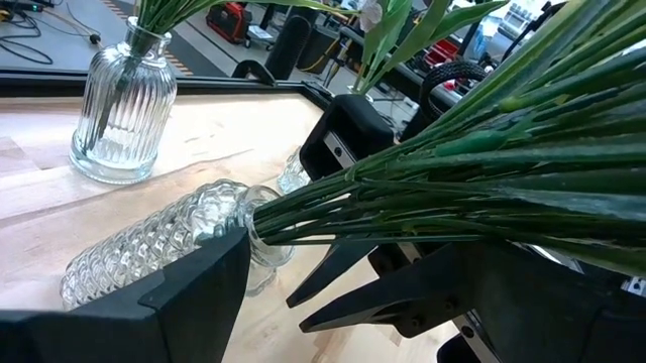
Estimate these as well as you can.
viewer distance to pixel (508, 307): 8.2 centimetres.
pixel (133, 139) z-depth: 26.8 centimetres.
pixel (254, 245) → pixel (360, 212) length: 4.2 centimetres.
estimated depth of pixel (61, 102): 31.7 centimetres.
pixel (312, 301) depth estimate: 29.1 centimetres.
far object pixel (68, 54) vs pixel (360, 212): Pixel (68, 54).
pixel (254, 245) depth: 11.9 centimetres.
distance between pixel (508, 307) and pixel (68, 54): 254.1 centimetres.
